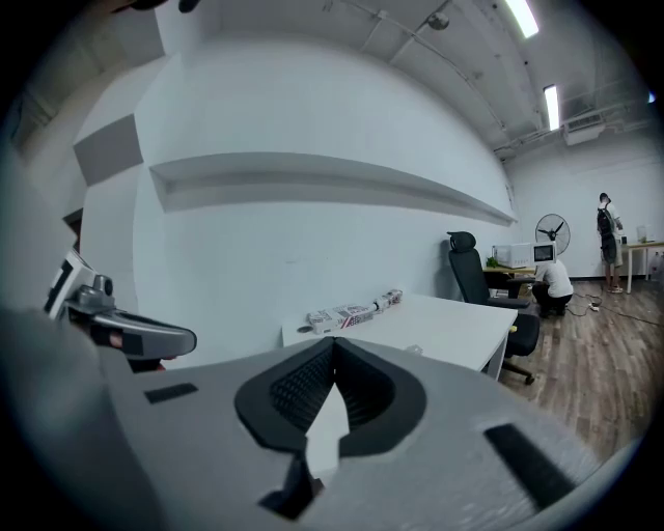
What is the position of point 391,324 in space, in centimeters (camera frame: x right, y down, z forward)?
(23.1, 24.6, 57.2)

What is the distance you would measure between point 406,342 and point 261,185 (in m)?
0.87

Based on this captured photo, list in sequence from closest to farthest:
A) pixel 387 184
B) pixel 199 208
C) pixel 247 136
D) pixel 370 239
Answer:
1. pixel 247 136
2. pixel 199 208
3. pixel 370 239
4. pixel 387 184

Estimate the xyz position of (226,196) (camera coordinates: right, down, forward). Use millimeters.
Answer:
(-488, -299, 608)

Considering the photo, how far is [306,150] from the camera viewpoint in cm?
58.4

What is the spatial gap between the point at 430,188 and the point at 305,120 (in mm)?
976

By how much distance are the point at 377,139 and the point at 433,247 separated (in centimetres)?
85.9

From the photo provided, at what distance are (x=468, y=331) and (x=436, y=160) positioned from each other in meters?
1.21

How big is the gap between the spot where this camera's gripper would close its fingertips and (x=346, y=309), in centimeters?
64.0

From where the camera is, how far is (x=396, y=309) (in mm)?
718

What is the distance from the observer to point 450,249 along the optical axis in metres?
1.19

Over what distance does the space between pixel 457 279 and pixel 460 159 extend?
1.27m

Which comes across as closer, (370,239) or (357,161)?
(357,161)

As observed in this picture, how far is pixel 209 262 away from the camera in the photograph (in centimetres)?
57.5

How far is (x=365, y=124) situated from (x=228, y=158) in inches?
29.21

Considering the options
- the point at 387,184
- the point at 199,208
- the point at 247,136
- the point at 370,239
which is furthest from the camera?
the point at 387,184

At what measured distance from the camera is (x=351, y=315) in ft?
2.07

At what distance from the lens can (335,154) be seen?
63.3 cm

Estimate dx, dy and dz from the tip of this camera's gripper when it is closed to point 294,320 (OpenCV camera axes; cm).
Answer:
(-17.5, 22.5, 58.9)

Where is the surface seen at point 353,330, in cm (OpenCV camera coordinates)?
(7.8, 26.5, 57.1)

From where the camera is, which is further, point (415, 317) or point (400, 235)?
point (400, 235)

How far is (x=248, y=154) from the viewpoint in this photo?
50.7cm

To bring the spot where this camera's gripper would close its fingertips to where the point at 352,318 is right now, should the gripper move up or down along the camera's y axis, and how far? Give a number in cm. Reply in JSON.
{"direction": "down", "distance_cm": 18.2}

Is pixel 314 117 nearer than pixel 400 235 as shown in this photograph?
Yes

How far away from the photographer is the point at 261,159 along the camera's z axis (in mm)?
560

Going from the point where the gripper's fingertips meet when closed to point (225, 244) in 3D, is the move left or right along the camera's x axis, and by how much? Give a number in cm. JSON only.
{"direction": "left", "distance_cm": 46.2}

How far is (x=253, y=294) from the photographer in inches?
25.18
